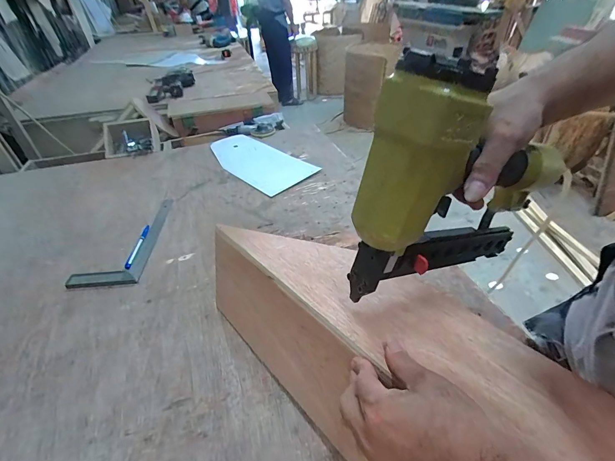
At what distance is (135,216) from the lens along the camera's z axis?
787mm

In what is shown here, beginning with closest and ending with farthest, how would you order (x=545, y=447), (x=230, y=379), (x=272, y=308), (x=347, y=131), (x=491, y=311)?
(x=545, y=447), (x=272, y=308), (x=230, y=379), (x=491, y=311), (x=347, y=131)

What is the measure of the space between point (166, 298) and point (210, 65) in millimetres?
1731

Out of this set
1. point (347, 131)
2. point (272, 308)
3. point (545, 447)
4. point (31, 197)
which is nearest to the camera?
point (545, 447)

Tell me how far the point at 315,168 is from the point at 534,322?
2.084 ft

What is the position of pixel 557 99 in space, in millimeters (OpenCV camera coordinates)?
(232, -122, 293)

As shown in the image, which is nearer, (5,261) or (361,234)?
(361,234)

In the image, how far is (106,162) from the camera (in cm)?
98.7

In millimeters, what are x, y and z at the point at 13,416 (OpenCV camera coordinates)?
(-410, 260, 440)

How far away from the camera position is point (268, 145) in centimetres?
107.1

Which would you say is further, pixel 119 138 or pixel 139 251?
pixel 119 138

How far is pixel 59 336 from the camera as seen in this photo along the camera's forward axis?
53.3cm

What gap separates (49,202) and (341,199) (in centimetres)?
75.7

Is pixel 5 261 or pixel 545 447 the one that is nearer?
pixel 545 447

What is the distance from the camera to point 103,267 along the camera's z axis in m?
0.644

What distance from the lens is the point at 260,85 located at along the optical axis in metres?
1.575

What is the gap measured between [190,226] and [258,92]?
0.979 m

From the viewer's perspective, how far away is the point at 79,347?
1.699ft

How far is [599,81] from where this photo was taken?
292mm

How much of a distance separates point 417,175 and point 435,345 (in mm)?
190

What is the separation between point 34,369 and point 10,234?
1.313ft

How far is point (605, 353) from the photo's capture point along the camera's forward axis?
0.315 m

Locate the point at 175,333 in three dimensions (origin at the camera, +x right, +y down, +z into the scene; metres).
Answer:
(-0.224, 0.174, 0.533)
